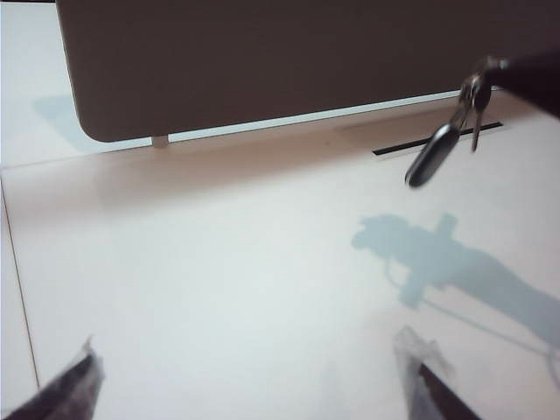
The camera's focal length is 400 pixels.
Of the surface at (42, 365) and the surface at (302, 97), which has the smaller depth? surface at (42, 365)
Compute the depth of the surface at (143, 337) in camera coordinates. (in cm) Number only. 35.4
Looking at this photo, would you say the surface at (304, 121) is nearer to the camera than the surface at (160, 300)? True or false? false
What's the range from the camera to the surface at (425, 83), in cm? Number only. 79.4
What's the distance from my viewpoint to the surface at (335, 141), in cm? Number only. 68.2
